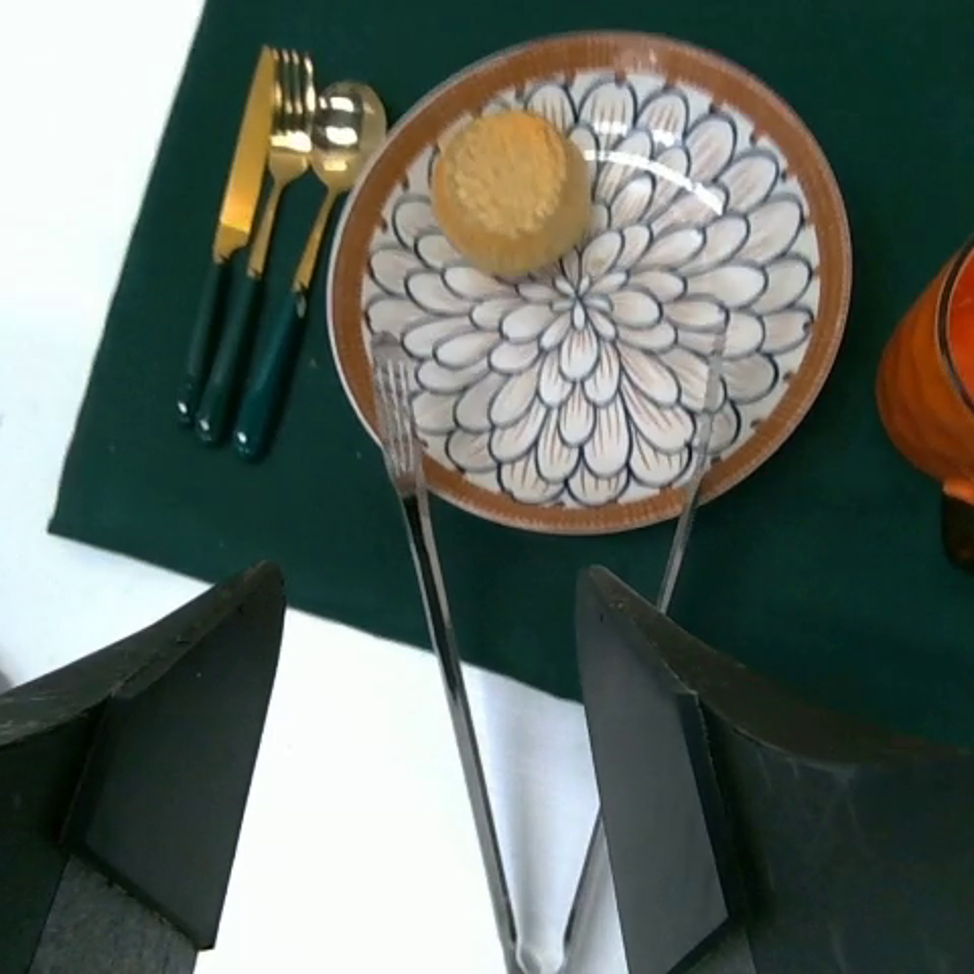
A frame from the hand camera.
Would a gripper entering from the left border of the photo reach the cutlery sooner than one entering from the right border?
=> yes
Say someone nudges the cutlery straight away from the middle of the picture. Would it slide left or right?
=> left
